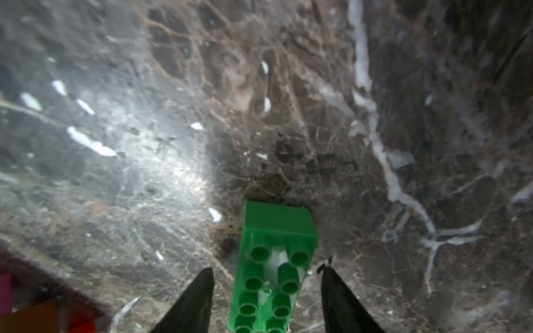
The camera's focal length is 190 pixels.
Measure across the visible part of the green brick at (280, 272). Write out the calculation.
Actual size ≈ 3.1 cm
Edge pixels: (238, 266), (306, 276)
Size in pixels = √((306 - 238)² + (276 - 266)²) = 69 px
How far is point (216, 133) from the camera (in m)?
0.078
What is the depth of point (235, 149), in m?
0.081
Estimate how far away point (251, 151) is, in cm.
8.2
